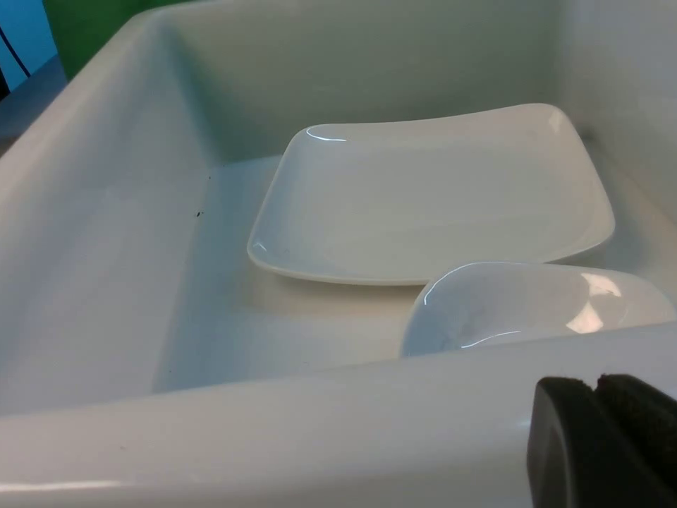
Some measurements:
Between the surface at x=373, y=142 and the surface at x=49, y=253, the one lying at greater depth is the surface at x=373, y=142.
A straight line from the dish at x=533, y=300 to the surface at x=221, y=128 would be 0.34 metres long.
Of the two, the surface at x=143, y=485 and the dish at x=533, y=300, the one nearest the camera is the surface at x=143, y=485.
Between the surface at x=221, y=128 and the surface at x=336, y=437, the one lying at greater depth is the surface at x=221, y=128.
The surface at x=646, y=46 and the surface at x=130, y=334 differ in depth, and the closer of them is the surface at x=130, y=334.
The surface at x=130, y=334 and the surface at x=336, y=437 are 0.24 metres apart.
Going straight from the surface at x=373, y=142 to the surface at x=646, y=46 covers 0.23 metres.
